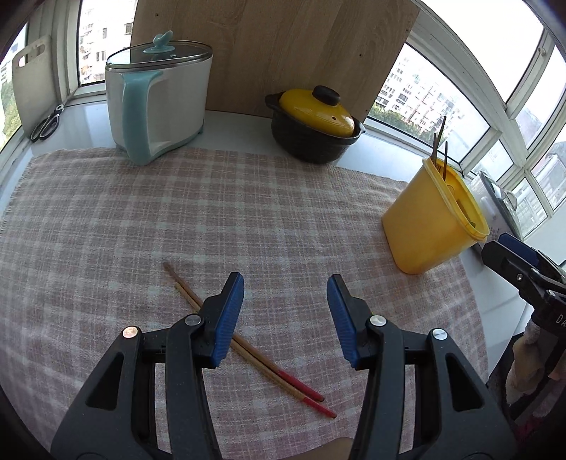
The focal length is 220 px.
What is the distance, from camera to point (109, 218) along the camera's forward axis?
206 mm

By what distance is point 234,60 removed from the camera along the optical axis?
322 mm

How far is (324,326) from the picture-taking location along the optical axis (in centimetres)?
22.4

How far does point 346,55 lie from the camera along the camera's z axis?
1.104 ft

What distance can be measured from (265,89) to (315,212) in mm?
278

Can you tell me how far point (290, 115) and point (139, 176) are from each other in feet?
0.801

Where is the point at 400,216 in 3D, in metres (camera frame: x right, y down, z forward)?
(0.181, -0.011, 0.303)

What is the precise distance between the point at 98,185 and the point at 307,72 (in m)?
0.426

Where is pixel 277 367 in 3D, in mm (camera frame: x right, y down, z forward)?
(-6, 140, 179)

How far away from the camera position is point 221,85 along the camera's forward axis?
0.358m

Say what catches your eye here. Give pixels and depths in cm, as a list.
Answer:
- chopsticks (276,368): 17.8 cm

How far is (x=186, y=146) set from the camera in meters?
0.310

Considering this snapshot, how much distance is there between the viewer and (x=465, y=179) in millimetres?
800

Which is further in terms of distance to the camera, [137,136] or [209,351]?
[137,136]

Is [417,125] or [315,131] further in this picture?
[417,125]

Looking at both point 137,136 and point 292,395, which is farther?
point 137,136

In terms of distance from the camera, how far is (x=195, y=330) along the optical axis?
0.069 meters

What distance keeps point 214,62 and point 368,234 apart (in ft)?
1.366
